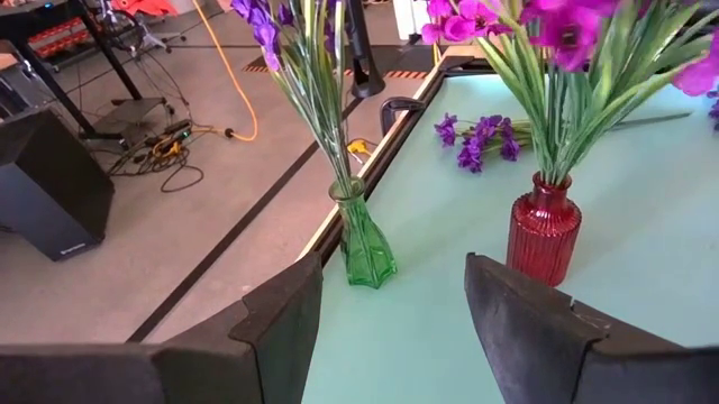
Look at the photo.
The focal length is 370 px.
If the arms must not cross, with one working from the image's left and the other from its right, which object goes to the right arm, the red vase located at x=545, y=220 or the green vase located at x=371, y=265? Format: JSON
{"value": "the red vase"}

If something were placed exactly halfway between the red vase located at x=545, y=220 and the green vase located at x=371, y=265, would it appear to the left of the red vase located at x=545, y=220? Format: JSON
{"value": "yes"}

